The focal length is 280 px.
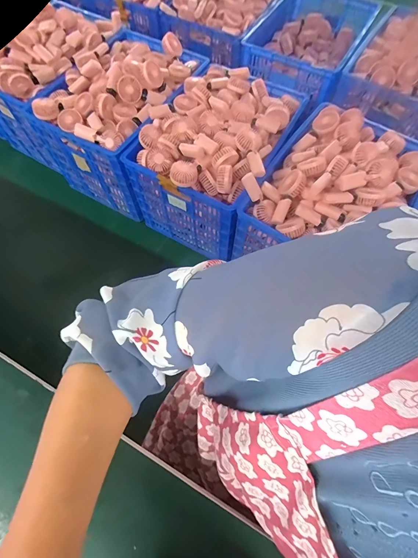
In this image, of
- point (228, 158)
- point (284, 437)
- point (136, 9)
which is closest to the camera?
point (284, 437)

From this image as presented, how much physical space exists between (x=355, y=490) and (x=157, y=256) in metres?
1.255

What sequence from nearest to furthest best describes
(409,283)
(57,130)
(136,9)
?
(409,283)
(57,130)
(136,9)

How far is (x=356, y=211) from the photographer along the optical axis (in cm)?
86.0

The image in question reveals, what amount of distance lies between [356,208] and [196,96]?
0.702m

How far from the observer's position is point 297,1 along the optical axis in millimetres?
1550

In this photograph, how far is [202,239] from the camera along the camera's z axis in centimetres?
117.5

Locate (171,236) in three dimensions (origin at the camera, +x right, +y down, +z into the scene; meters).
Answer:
(-0.173, -0.195, 1.309)

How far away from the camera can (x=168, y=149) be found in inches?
37.85

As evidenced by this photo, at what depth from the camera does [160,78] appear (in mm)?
1103

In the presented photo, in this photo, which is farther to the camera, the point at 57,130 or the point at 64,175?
the point at 64,175

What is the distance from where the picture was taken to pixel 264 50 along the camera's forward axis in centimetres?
129.0

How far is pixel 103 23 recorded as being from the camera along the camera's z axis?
130.0cm

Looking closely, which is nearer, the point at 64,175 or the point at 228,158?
the point at 228,158

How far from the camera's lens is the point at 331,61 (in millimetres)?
1488

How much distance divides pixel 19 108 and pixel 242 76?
944mm

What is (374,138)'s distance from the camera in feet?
3.447

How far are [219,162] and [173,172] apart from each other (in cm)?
15.6

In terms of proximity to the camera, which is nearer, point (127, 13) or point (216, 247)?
point (216, 247)

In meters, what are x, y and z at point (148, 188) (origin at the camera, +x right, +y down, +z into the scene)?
(-0.229, -0.342, 1.073)

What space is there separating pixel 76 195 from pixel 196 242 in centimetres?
74.6

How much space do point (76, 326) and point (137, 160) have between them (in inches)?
36.66

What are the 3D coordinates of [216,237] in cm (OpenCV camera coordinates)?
(3.0, -16.2, 110.8)
